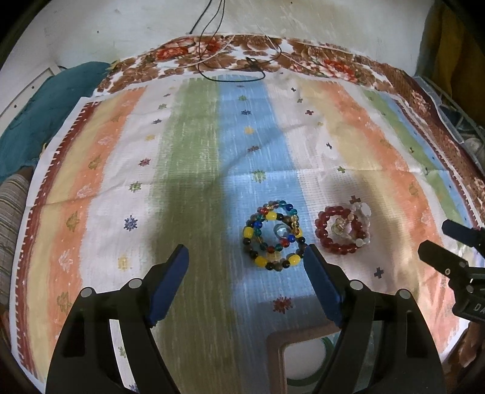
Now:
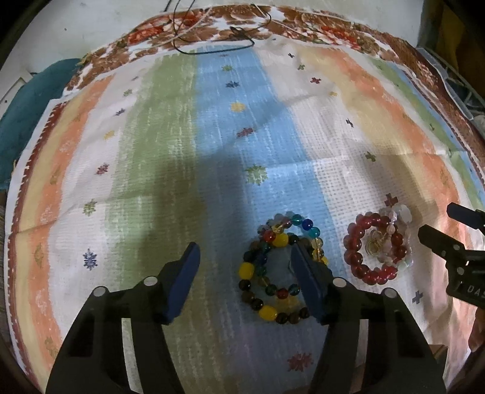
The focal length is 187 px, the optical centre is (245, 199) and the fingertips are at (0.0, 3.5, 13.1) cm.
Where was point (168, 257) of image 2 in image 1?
[196, 222]
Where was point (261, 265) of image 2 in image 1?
[258, 229]
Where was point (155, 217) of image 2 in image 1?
[188, 197]
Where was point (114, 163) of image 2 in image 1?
[155, 159]
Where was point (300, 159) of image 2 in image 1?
[288, 169]
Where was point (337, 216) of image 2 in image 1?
[311, 206]
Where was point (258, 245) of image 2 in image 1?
[256, 217]
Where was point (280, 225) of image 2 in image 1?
[271, 205]
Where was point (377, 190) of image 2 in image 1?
[343, 192]
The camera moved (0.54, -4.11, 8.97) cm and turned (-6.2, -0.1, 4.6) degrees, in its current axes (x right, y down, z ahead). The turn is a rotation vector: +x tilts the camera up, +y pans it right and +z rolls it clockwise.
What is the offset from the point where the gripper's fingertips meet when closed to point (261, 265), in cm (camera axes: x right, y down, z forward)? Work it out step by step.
Match in image 1: (258, 229)
Lens distortion: small
With the camera's turn undone = (258, 229) rotated by (6.2, 0.1, -4.6) degrees = (260, 207)
Parallax in y = 207 - 265 = -58 px
Pixels from centre = 207 - 199 = 8 px
Depth = (focal length * move down - pixels from centre * move ahead) / parallax = (187 * (-4.11) - 8 * 8.97) / (-58) = (-768.57 - 71.76) / (-58) = -840.33 / (-58) = 14.5 cm
Right of the camera ~ 1.3 cm
Down from the camera ~ 5.4 cm
From the fingertips = (right, down, depth) - fingertips = (1.3, 5.4, 14.5) - (0.0, 3.5, 13.1) = (1.3, 1.9, 1.4) cm
Is that point where the fingertips would close? no
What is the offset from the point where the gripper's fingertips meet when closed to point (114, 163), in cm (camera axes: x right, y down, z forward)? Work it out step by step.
Match in image 1: (155, 159)
Lens distortion: too large to triangulate
Depth ~ 18.6 cm
Right of the camera ~ -16.3 cm
Down from the camera ~ -4.5 cm
From the fingertips = (right, down, depth) - fingertips = (-16.3, -4.5, 18.6) - (0.0, 3.5, 13.1) = (-16.3, -8.0, 5.5) cm
Is that point where the fingertips would close? no
